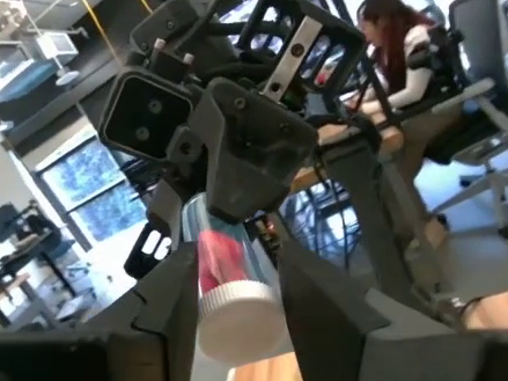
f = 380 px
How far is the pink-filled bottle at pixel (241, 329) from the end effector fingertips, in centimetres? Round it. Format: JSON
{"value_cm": 2}
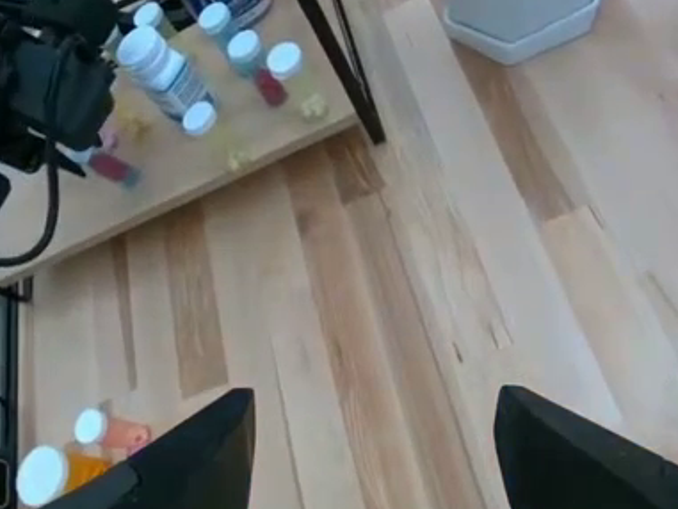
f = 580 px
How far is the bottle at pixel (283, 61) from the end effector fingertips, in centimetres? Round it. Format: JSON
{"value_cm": 37}
